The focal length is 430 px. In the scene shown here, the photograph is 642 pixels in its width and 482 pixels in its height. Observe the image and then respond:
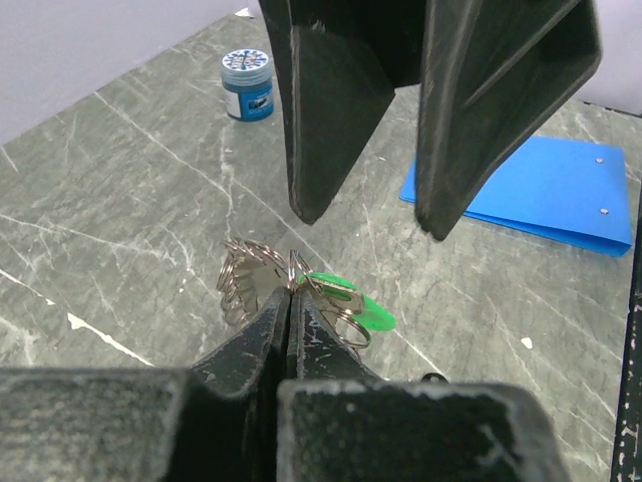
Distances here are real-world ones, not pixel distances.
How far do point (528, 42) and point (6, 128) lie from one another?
24.39 inches

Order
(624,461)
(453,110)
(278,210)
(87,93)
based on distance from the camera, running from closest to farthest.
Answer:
(453,110) → (624,461) → (278,210) → (87,93)

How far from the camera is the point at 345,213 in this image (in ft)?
1.522

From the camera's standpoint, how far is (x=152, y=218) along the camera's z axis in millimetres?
454

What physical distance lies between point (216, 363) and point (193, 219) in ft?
1.282

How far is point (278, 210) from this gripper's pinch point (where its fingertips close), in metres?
0.322

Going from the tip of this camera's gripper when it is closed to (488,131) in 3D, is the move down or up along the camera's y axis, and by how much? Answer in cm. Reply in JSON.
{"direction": "up", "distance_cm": 5.0}

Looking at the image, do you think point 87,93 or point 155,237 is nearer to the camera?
point 155,237

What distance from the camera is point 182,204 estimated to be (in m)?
0.469

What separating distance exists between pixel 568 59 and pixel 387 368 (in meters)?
0.268

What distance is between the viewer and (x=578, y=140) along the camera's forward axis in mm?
526

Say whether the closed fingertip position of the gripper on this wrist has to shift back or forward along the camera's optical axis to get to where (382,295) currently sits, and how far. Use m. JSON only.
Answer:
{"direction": "forward", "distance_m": 0.246}

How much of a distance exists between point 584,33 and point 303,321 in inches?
4.72

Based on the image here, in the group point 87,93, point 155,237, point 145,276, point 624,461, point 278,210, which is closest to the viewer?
point 624,461

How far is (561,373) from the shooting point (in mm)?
349

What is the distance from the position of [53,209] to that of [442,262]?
0.413 meters

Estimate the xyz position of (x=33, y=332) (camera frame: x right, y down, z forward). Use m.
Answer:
(-0.246, 0.079, 0.362)

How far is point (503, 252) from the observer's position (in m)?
0.432

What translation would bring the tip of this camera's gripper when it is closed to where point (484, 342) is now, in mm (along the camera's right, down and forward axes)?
(146, 67, 216)

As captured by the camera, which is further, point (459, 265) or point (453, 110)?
point (459, 265)

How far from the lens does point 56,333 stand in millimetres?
363

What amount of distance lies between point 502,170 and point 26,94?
0.594m

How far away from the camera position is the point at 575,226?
1.421 feet

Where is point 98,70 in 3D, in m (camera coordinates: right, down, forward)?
(-0.322, -0.246, 0.618)

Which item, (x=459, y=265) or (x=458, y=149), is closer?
(x=458, y=149)

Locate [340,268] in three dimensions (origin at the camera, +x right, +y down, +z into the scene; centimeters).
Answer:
(1.8, 2.6, 41.4)

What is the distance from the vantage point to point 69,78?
58.4 centimetres
